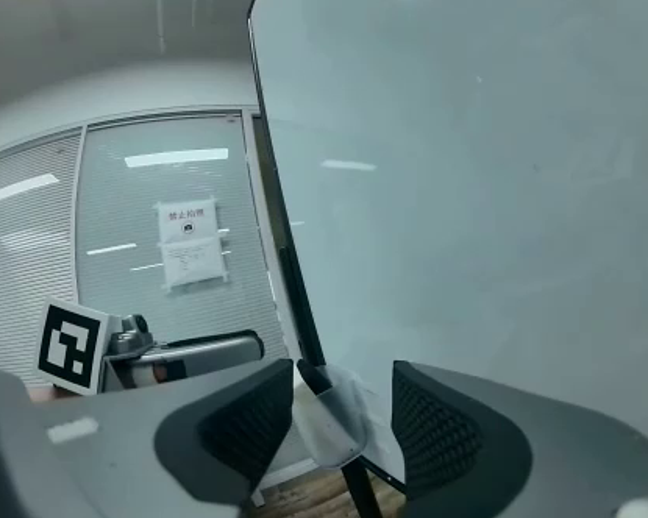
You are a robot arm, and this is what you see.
Input: For point (542, 134) and the box at (336, 422), which is farther from the camera?
Output: The box at (336, 422)
Input: Depth to point (231, 108), please. (in centimetres)
Output: About 141.5 cm
Input: Now determine: point (156, 236) or point (512, 111), which is farther from the camera?
Output: Point (156, 236)
